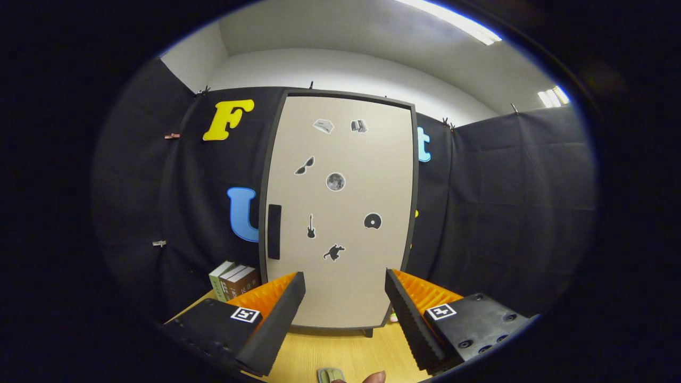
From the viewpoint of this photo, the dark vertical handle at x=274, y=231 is 37.4 centimetres away.
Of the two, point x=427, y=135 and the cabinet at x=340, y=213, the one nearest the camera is the cabinet at x=340, y=213.
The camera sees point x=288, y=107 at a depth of 39.0 centimetres.
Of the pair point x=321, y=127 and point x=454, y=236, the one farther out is point x=454, y=236.
